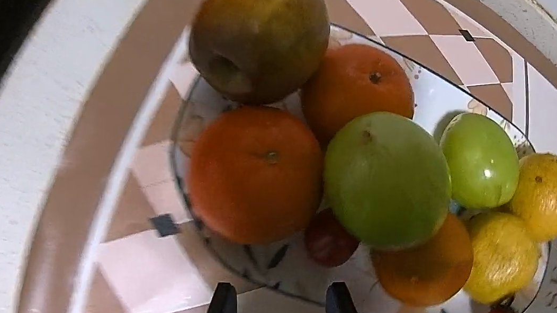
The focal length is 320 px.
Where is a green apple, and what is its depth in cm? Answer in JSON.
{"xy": [388, 180], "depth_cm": 11.0}
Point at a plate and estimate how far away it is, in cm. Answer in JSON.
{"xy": [457, 312], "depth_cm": 18.1}
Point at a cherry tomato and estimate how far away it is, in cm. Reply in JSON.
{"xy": [330, 241], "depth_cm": 15.6}
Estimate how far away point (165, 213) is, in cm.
17.7
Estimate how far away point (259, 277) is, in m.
0.155
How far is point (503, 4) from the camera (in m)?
0.220
